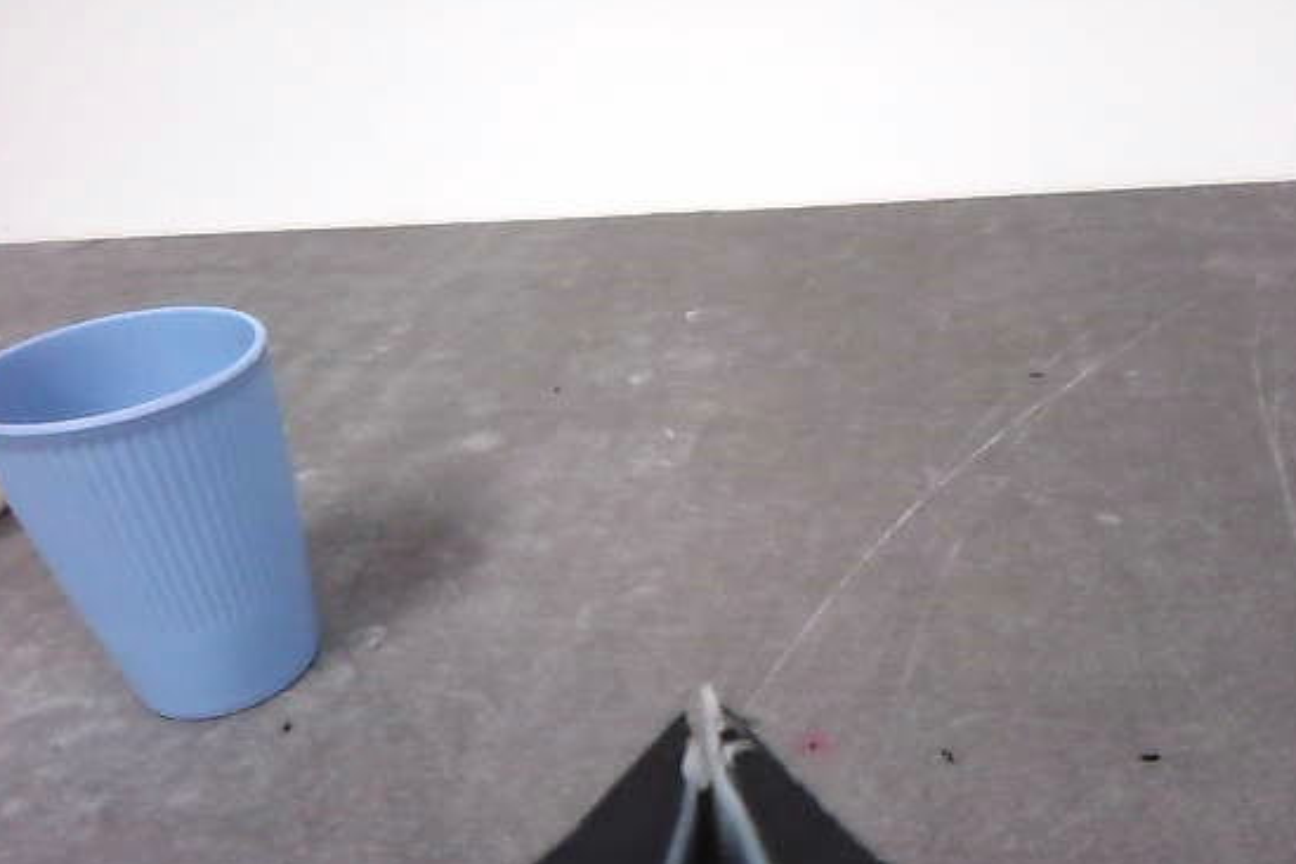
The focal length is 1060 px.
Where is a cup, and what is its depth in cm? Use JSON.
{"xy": [145, 504], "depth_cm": 25.6}
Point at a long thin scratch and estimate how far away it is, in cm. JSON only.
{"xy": [898, 527], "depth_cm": 39.0}
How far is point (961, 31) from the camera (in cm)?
64.9
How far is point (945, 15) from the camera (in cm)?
64.5
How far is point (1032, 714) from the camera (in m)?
0.303
